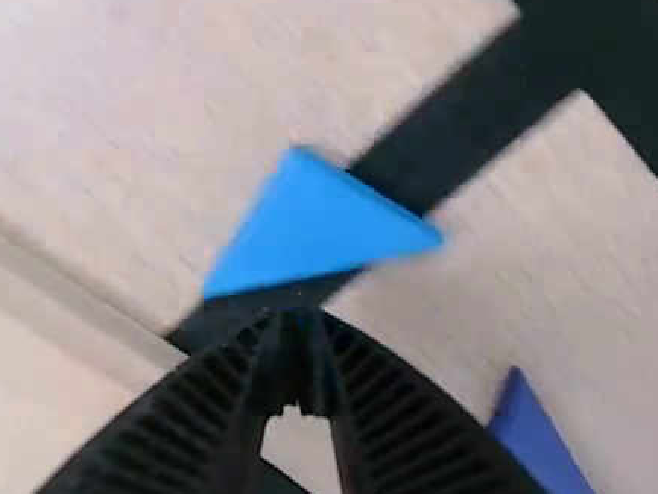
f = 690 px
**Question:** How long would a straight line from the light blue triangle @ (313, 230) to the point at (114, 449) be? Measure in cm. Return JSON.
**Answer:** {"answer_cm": 5.6}

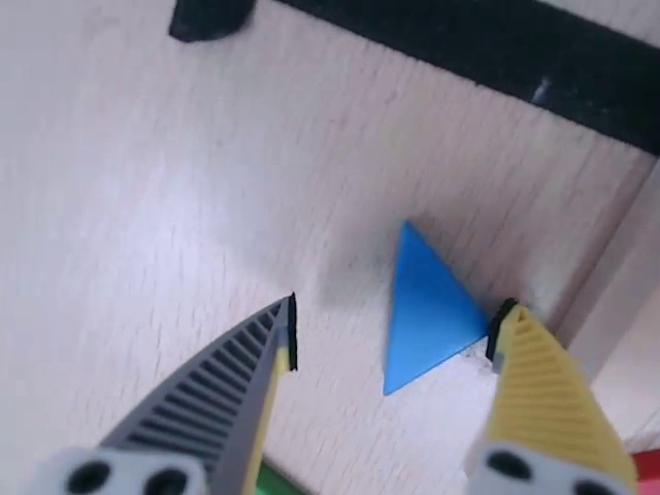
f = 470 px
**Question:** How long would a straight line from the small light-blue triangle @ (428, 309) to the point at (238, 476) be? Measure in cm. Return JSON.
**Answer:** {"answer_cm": 6.0}

